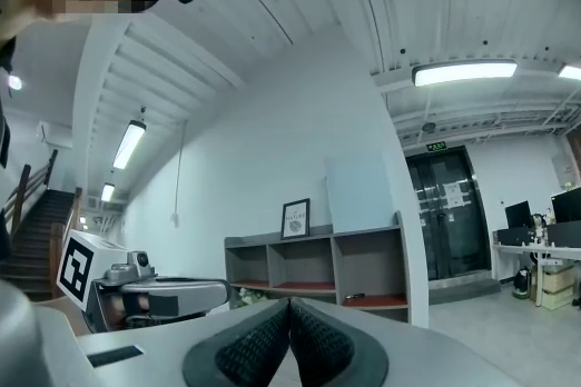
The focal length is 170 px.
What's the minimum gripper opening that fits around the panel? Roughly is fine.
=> Approx. 25 cm.
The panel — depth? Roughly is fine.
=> Approx. 63 cm.
